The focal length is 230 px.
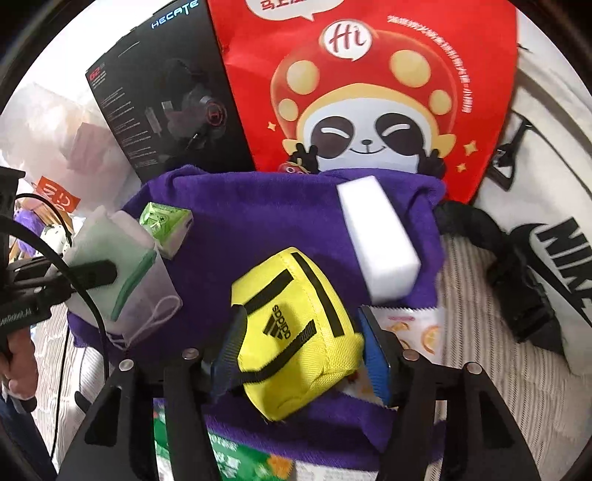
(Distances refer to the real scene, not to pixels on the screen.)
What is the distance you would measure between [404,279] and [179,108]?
0.832 feet

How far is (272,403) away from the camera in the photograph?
103 mm

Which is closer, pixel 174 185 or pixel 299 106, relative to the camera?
pixel 299 106

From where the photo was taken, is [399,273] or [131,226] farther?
[131,226]

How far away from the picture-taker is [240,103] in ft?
0.545

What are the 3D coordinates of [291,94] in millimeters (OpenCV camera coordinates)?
(-8, -124, 149)

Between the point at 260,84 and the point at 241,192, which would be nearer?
the point at 260,84

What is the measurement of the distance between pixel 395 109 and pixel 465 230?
13.3 cm

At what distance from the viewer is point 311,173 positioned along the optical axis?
0.676 ft

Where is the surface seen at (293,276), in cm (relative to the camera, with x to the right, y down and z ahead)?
(-0.5, 1.5, 13.6)

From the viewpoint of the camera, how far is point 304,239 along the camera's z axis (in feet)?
0.655

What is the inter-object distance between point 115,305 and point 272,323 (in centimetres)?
12.0

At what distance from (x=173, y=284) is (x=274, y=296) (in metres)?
0.120

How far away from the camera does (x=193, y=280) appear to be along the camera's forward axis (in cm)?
19.2

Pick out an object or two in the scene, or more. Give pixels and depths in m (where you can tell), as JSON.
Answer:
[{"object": "towel", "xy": [258, 221], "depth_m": 0.218}, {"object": "striped bedding", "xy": [498, 357]}]

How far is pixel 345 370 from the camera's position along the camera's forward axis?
95mm

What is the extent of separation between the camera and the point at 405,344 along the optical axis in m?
0.115

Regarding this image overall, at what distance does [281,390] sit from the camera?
10.5 centimetres
